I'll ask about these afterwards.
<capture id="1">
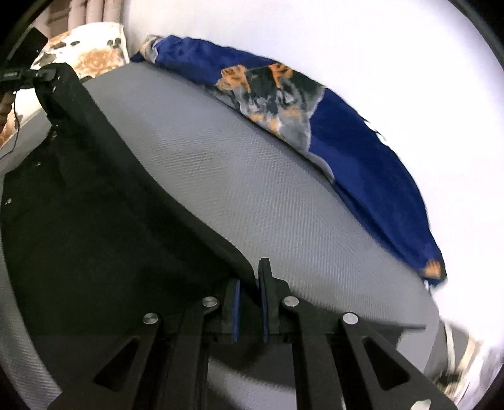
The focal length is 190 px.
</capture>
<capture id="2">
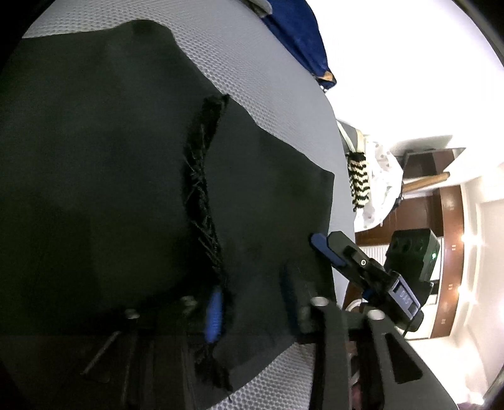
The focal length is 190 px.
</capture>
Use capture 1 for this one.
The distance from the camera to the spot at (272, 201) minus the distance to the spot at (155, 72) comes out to -8.8 centimetres.
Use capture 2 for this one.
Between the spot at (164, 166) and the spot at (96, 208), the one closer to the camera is the spot at (96, 208).
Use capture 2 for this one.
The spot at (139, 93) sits 7.8 centimetres from the camera.
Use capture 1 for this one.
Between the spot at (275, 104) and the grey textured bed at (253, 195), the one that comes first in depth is the grey textured bed at (253, 195).
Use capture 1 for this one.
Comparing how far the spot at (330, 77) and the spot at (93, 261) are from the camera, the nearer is the spot at (93, 261).
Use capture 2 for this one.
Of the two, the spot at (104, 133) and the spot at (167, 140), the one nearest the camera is the spot at (104, 133).
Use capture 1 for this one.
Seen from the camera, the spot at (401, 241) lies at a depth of 28.7 centimetres.
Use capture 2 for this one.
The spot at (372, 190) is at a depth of 101.5 centimetres.
